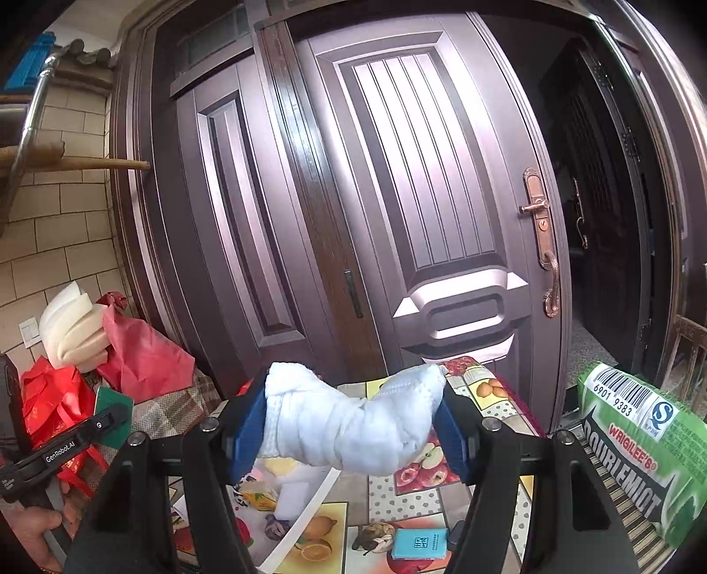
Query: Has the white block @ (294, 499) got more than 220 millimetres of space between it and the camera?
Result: Yes.
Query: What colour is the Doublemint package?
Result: The Doublemint package is green.
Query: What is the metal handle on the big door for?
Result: Opening and closing the door
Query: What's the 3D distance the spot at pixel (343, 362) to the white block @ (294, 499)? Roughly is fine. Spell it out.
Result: Six hundred forty-one millimetres.
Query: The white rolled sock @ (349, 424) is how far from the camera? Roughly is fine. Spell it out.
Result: Eighty-eight millimetres.
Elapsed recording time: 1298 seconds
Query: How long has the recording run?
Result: The recording has run for 1298 seconds.
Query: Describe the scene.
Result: A gripper holds a bundled white cloth over a table with a colourful fruit-patterned cover. Red bags sit on the left and a green gum package is on the right. Large dark brown panelled doors stand behind the table, next to a tiled wall.
